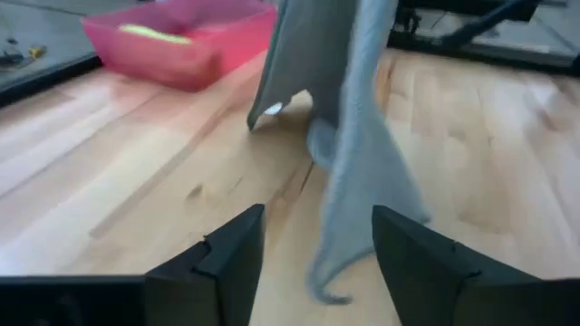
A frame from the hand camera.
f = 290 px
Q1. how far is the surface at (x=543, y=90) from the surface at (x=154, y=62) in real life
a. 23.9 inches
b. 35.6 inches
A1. a

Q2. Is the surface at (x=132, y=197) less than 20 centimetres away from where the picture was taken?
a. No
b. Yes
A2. a

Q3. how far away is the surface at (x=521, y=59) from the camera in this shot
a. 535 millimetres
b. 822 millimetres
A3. a

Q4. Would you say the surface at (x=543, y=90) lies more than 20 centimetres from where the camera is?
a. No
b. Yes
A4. b

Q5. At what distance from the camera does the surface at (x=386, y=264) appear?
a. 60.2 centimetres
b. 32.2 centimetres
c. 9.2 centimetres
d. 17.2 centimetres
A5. c

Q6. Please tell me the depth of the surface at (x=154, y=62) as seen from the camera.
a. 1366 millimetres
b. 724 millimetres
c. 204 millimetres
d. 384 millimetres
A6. d

